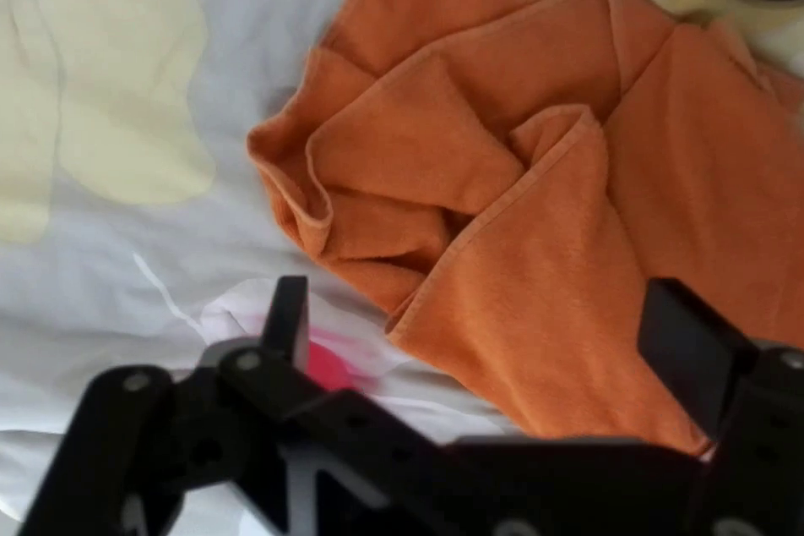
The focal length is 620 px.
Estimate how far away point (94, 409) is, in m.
0.100
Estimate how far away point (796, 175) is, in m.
0.369
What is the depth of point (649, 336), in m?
0.156
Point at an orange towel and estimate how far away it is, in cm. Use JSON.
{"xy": [533, 148], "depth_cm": 39.8}
